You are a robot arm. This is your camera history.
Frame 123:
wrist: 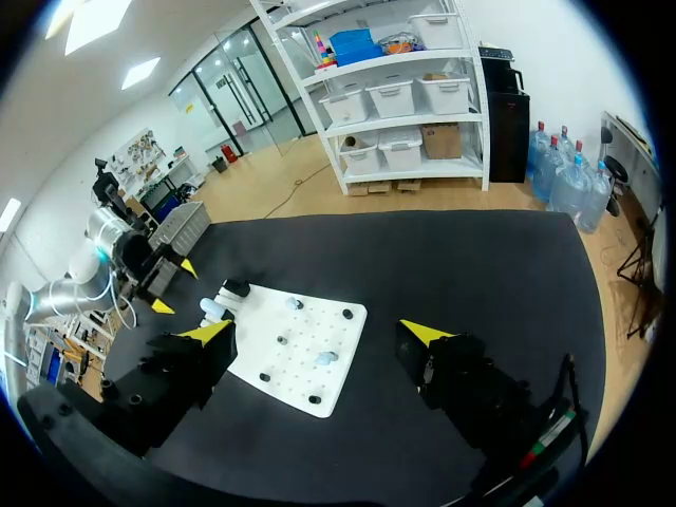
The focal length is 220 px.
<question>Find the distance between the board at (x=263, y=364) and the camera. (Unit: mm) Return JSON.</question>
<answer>{"value_mm": 279}</answer>
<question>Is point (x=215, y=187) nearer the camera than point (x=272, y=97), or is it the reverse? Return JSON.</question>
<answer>{"value": "point (x=272, y=97)"}</answer>
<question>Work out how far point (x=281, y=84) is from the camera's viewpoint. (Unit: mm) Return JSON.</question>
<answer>{"value_mm": 2790}</answer>
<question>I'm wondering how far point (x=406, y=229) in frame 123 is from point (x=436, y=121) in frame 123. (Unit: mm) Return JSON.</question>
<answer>{"value_mm": 1173}</answer>
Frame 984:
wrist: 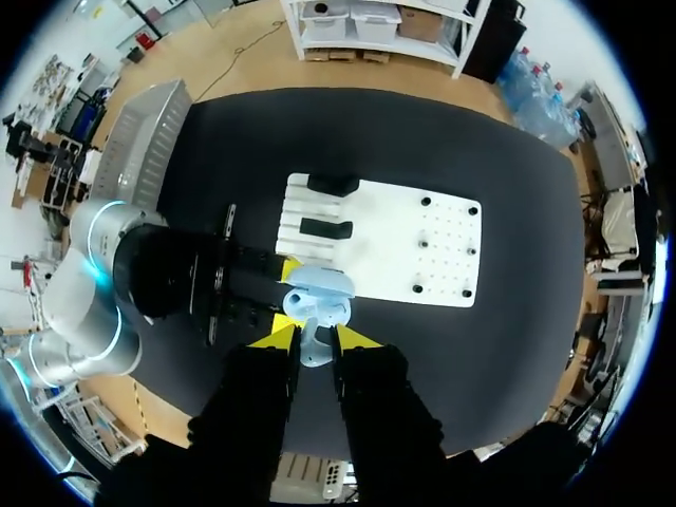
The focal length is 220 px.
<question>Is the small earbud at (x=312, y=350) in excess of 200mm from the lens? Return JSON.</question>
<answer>{"value": false}</answer>
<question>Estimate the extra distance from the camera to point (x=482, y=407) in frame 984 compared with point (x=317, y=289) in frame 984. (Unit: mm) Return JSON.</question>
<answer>{"value_mm": 96}</answer>
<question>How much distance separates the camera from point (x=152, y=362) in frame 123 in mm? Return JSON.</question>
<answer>{"value_mm": 50}</answer>
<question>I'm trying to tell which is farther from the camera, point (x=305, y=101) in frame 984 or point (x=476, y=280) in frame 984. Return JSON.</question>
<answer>{"value": "point (x=305, y=101) in frame 984"}</answer>
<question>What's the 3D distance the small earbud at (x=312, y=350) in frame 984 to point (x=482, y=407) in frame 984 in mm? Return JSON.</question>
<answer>{"value_mm": 410}</answer>
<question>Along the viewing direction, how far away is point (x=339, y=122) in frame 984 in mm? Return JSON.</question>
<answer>{"value_mm": 321}</answer>
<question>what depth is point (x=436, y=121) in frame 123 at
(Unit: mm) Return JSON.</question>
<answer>{"value_mm": 1085}</answer>
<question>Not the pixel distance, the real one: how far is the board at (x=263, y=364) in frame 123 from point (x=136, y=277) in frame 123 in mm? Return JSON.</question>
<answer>{"value_mm": 302}</answer>
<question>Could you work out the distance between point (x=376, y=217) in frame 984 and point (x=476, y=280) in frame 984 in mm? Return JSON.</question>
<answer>{"value_mm": 180}</answer>
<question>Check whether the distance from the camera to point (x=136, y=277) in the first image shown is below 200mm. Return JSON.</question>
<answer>{"value": false}</answer>
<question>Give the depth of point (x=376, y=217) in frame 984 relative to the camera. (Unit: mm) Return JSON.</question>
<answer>{"value_mm": 295}</answer>
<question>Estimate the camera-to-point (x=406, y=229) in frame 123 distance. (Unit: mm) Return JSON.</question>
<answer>{"value_mm": 359}</answer>
